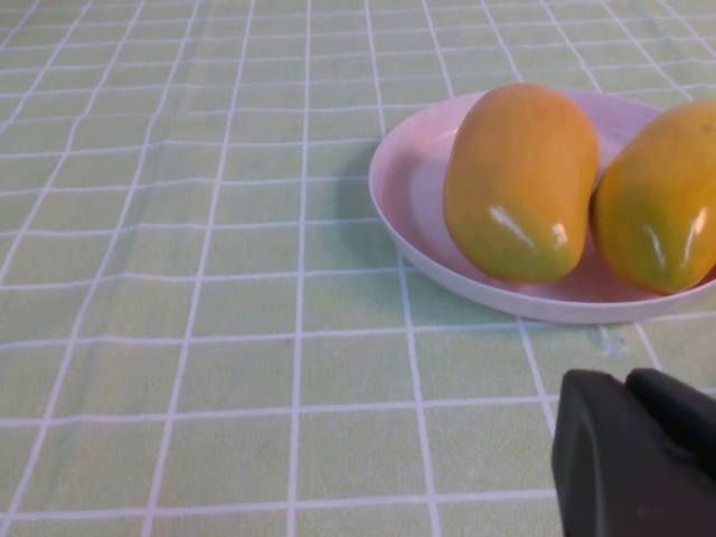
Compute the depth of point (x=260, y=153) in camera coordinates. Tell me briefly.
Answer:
Estimated at 15.8in.
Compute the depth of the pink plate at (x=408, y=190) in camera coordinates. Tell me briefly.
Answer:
Estimated at 14.3in.
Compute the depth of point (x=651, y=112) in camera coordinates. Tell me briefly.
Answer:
Estimated at 14.8in.
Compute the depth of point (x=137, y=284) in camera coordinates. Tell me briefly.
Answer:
Estimated at 12.6in.
